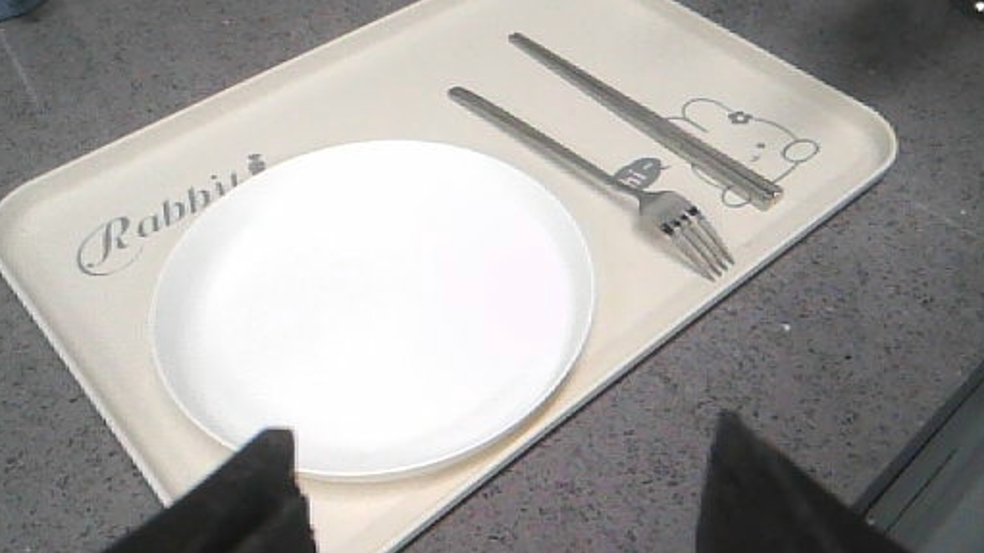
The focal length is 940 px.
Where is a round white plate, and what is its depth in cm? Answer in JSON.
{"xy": [384, 299], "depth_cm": 41.1}
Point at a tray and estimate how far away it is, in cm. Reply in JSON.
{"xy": [79, 237], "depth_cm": 44.3}
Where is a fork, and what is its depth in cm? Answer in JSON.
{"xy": [671, 212], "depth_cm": 42.6}
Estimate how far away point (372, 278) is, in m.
0.42
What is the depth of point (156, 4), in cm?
57.9
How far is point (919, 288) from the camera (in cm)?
41.5
